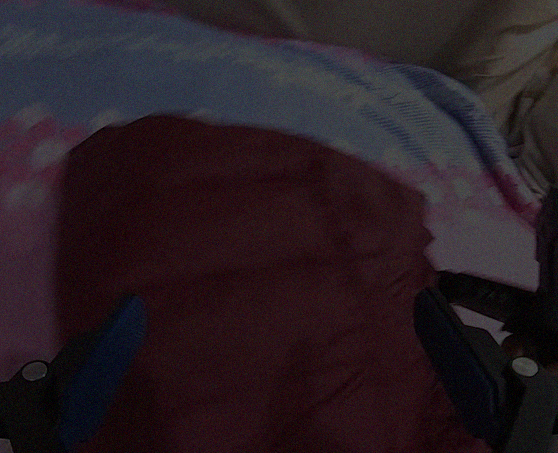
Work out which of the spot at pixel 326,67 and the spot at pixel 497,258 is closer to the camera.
Going with the spot at pixel 497,258.

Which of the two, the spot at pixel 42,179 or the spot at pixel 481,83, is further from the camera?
The spot at pixel 481,83 is further away.

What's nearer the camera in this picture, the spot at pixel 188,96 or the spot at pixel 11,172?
The spot at pixel 11,172 is nearer the lens.

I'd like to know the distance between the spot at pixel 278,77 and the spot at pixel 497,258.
I get 17.2 inches.

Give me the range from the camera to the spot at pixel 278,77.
I'd estimate 19.7 inches.

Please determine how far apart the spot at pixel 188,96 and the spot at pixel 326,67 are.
I get 11.4 inches.

